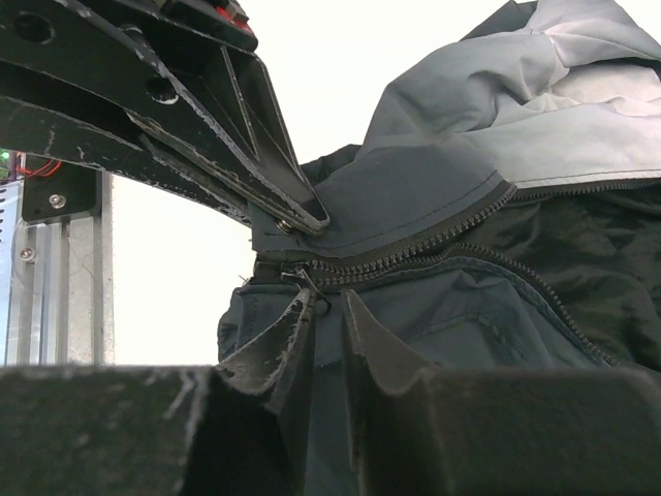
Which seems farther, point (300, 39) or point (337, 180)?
point (300, 39)

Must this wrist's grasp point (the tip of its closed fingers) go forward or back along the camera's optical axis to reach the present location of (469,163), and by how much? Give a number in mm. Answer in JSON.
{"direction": "forward", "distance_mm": 50}

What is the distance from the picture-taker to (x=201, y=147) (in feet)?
0.452

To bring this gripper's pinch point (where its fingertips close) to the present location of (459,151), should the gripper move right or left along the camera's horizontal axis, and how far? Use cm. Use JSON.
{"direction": "right", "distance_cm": 6.5}

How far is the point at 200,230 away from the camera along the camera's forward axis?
377mm

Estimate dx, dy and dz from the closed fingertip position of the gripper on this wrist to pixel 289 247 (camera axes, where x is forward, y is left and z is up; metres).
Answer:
(0.012, 0.016, 0.019)

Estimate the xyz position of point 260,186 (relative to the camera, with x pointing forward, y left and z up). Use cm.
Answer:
(15.2, 2.7, 2.4)

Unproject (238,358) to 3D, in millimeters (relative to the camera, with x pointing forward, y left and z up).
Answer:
(84, 20, -22)

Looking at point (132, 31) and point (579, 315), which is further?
point (579, 315)

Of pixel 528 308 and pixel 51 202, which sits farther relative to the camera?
pixel 51 202

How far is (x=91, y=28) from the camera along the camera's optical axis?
102 millimetres

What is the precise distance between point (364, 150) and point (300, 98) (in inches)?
6.62

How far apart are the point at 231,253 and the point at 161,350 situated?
0.101 metres

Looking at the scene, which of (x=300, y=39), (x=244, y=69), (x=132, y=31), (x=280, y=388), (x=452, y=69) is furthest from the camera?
(x=300, y=39)

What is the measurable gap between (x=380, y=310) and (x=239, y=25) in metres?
0.145

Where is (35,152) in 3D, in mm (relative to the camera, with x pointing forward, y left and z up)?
(125, 93, 31)

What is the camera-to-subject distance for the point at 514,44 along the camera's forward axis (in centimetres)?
31.6

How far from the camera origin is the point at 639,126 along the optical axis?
317mm

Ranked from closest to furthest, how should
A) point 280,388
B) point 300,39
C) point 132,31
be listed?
point 280,388
point 132,31
point 300,39

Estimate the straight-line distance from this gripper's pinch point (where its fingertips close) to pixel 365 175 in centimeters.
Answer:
6.6

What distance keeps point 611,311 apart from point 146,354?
0.377m

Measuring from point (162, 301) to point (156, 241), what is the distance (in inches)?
2.34

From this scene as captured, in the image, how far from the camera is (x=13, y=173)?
40.2 cm

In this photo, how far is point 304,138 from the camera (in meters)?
0.417

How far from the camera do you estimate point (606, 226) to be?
1.162ft

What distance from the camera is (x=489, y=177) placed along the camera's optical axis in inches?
7.95

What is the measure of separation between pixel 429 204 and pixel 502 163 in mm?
173
